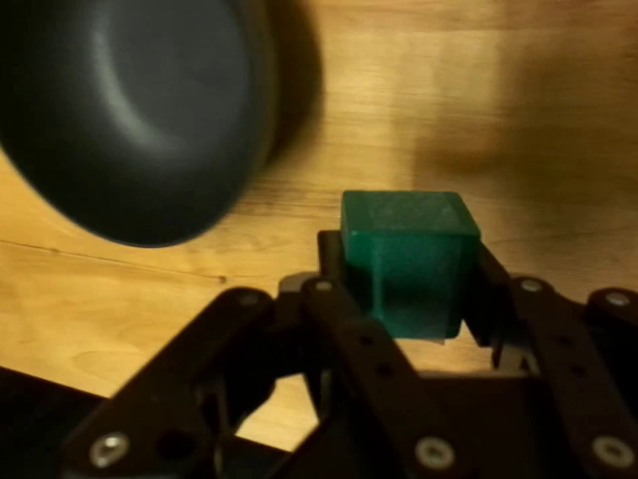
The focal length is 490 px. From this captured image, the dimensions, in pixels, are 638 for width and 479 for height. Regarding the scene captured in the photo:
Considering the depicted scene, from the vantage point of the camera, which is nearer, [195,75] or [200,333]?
[200,333]

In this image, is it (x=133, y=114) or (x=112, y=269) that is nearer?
(x=133, y=114)

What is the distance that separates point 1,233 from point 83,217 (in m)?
0.195

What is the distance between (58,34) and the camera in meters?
0.286

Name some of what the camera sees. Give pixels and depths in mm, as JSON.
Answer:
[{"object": "bowl", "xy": [172, 99], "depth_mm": 299}, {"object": "green block", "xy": [411, 265], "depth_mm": 142}]

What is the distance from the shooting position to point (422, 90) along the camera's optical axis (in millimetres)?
251

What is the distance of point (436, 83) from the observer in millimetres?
247

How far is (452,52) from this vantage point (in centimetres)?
23.9

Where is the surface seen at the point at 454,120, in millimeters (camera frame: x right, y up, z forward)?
(69, 61, 251)

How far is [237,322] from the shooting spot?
110 mm

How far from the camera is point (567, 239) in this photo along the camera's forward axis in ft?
0.828

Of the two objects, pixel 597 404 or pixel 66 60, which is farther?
pixel 66 60

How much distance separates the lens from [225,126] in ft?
0.961

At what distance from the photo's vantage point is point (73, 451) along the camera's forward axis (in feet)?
0.248

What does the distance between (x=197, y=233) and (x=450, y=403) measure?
189 mm

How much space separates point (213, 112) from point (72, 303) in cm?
24.2

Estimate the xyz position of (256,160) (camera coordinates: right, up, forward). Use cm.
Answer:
(-3.1, 3.9, 23.9)
